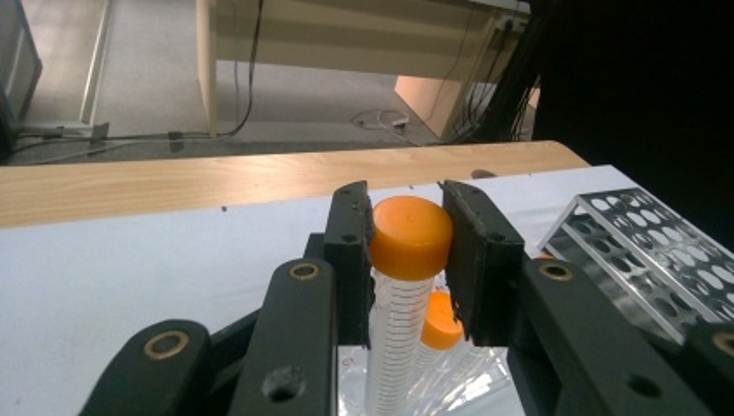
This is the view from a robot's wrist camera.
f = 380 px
Would the orange cap near [414, 229] go between two walls 30 mm apart? Write 1 for yes and 0 for no.
1
